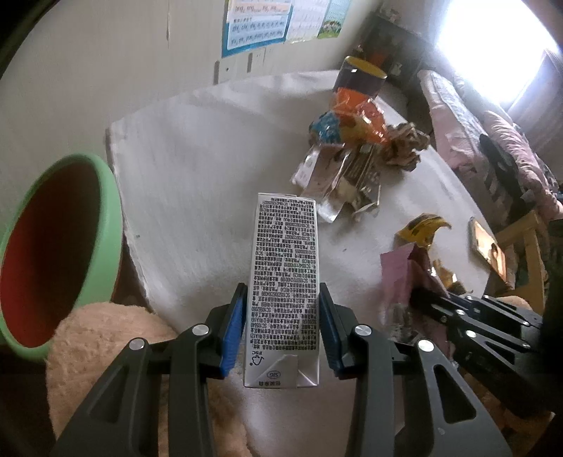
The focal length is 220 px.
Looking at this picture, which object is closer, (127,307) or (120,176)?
(127,307)

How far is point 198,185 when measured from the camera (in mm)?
204

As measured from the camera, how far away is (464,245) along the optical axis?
25.2cm

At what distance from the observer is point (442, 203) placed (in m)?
0.28

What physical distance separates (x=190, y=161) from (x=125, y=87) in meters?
0.34

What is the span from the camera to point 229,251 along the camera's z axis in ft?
0.60

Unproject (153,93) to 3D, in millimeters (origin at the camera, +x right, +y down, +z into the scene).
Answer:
(-311, -347, 369)

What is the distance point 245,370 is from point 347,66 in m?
0.43

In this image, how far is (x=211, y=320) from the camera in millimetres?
87

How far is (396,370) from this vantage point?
63 mm

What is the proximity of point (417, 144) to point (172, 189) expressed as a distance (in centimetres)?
31.9

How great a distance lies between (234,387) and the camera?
0.445 feet

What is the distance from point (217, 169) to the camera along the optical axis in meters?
0.22

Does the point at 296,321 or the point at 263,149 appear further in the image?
the point at 263,149

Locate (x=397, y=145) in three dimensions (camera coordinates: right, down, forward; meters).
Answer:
(0.159, -0.125, 0.247)

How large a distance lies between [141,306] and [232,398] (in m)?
0.11

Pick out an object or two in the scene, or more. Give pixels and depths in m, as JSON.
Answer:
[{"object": "milk carton", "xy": [283, 278], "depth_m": 0.110}, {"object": "green bin", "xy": [106, 211], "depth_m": 0.141}]

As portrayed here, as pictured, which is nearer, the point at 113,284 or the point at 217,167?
the point at 113,284
